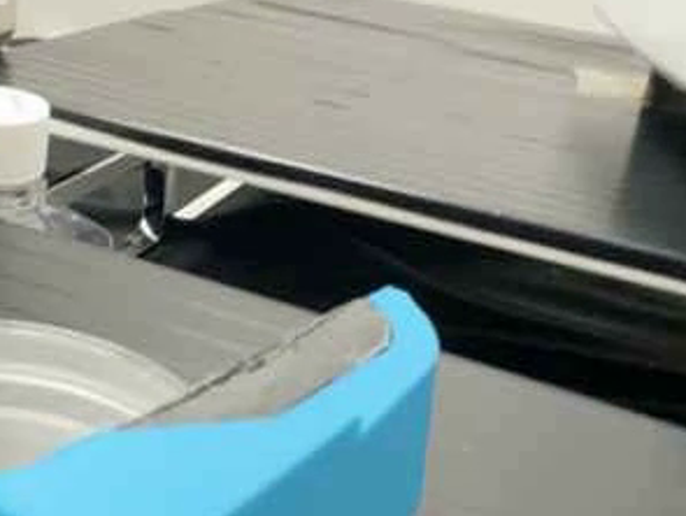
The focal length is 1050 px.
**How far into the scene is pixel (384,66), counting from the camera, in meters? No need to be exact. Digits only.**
0.66

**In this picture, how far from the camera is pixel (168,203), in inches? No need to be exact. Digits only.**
32

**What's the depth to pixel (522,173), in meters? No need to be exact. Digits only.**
0.45

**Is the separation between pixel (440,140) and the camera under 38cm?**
No

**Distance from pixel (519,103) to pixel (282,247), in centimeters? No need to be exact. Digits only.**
27

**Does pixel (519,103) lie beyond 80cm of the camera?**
No

